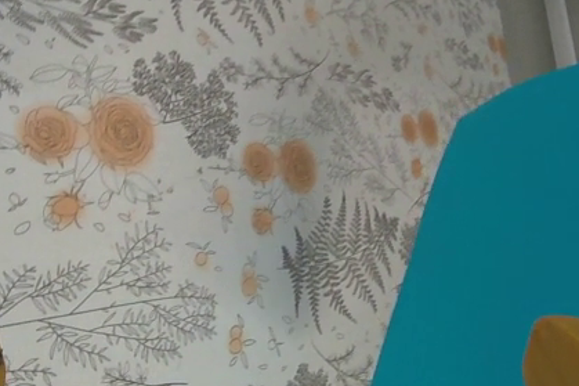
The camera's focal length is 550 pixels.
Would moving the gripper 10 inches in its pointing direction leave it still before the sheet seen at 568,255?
No
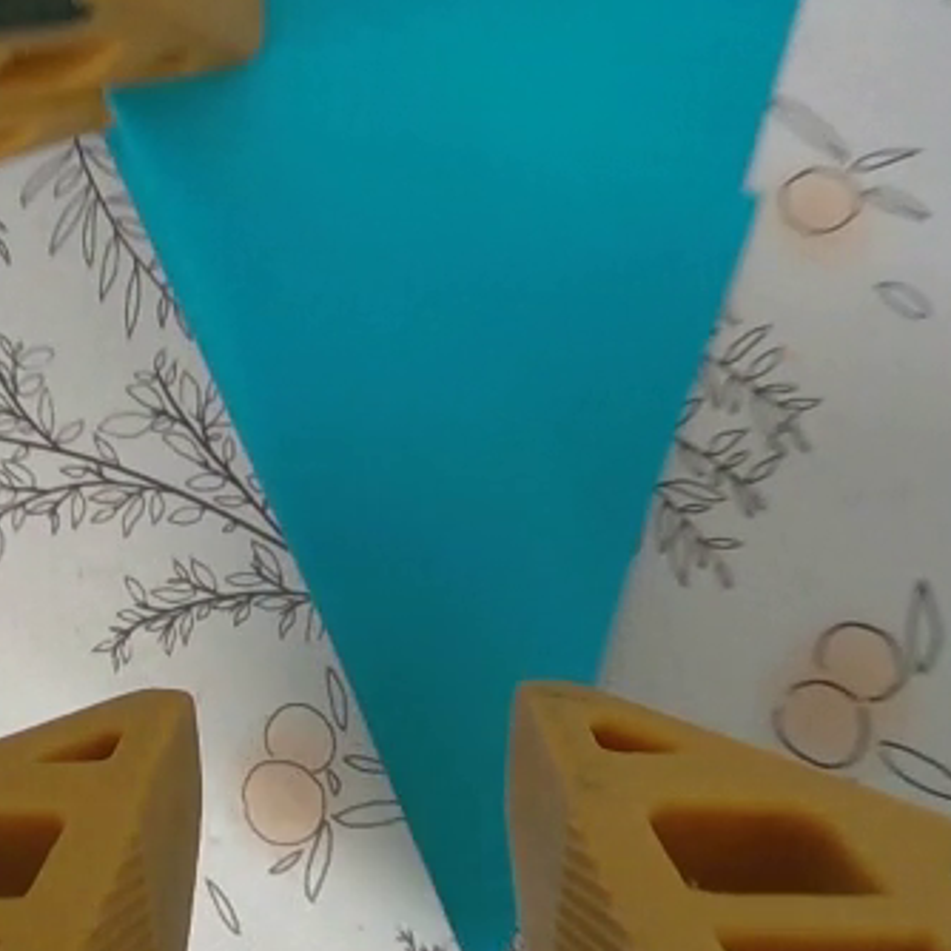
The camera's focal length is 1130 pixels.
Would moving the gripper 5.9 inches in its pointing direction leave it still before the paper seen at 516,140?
No
